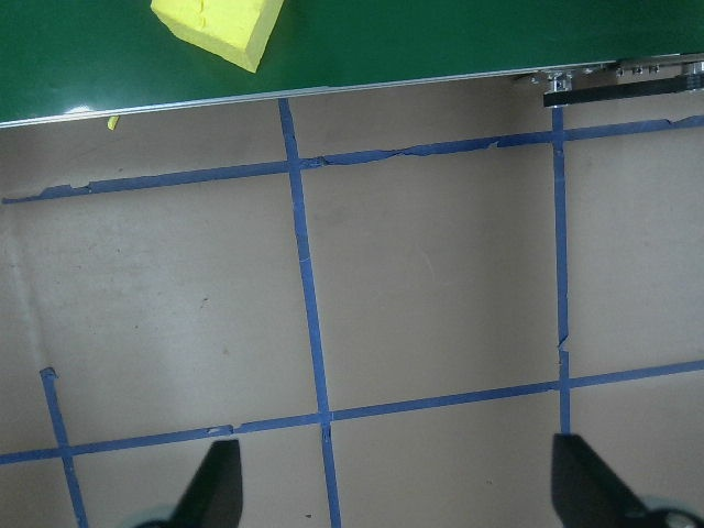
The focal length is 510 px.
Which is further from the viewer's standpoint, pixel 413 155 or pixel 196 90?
pixel 413 155

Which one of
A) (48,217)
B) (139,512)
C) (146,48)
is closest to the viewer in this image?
(146,48)

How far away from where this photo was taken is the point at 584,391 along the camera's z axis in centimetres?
51.1

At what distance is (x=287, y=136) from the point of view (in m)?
0.445

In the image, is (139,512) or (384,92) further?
(139,512)

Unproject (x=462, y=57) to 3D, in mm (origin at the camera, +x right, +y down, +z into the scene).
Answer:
(78, -151, 373)

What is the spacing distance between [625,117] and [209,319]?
424mm

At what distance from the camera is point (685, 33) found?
0.383 metres

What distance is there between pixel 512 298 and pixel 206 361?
29.5 centimetres

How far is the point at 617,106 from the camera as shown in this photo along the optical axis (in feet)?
1.515

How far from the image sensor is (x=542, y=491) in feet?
1.733

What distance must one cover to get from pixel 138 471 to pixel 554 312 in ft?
1.417

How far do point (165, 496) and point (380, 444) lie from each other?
0.216m

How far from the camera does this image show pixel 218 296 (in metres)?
0.466

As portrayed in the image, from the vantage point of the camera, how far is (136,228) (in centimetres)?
44.9

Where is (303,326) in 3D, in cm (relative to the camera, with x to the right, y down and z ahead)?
(-5.0, 5.9, 47.7)

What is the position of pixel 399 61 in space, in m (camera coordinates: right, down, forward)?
(0.032, -0.147, 0.369)

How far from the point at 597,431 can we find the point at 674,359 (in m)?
0.106

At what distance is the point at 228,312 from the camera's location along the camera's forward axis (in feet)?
1.539

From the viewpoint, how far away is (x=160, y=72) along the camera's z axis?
0.361 m

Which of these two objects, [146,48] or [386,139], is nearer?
[146,48]

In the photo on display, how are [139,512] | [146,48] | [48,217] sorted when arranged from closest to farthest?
[146,48] → [48,217] → [139,512]

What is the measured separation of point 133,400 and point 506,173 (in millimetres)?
406
